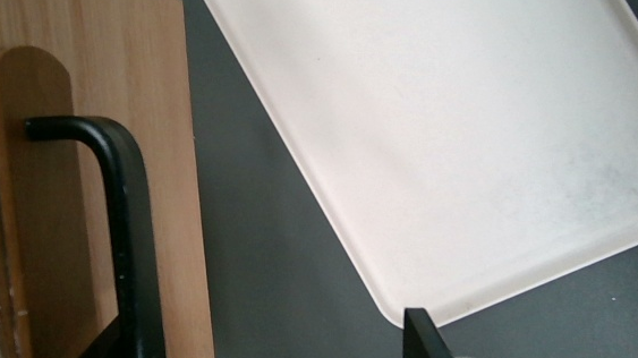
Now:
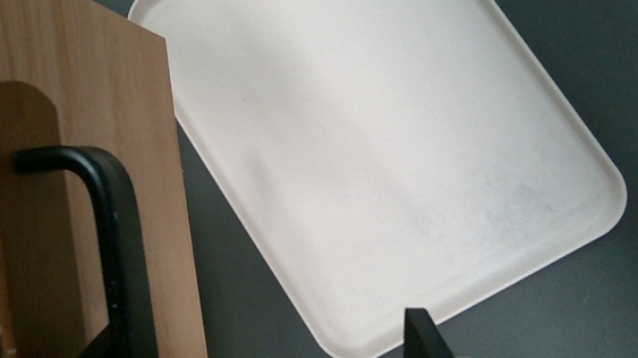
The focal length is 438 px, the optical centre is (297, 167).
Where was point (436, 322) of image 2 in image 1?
[502, 297]
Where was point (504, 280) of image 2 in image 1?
[578, 260]
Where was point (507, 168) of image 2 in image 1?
[594, 147]
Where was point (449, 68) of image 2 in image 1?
[543, 38]
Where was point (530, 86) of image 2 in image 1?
[632, 62]
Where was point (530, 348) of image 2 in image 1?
[597, 329]
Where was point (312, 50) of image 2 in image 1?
[396, 10]
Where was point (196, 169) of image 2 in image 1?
[263, 128]
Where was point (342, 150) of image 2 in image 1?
[420, 117]
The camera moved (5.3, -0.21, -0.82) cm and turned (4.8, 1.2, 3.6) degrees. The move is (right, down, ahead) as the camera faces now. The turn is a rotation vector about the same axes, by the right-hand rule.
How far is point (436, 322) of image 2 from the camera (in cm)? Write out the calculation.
Same point in image 1: (502, 297)
Lens distortion: small
Corrected for the turn = (502, 297) rotated by (-4.8, -1.2, -3.6) degrees = (505, 323)
Parallax in x = 505 − 436 = 69 px
Pixels from centre = 505 − 297 = 208 px
Depth = (focal length × move right − pixels from centre × move ahead) ÷ parallax = (438 × 5.3 − 208 × (-0.82)) ÷ 69 = (2321.4 − (-170.56)) ÷ 69 = 2491.96 ÷ 69 = 36.1 cm
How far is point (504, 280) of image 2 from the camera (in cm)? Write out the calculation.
Same point in image 1: (578, 260)
Lens distortion: small
Corrected for the turn = (578, 260) rotated by (-4.8, -1.2, -3.6) degrees = (577, 280)
Parallax in x = 577 − 504 = 73 px
Pixels from centre = 577 − 297 = 280 px
Depth = (focal length × move right − pixels from centre × move ahead) ÷ parallax = (438 × 5.3 − 280 × (-0.82)) ÷ 73 = (2321.4 − (-229.6)) ÷ 73 = 2551 ÷ 73 = 34.9 cm
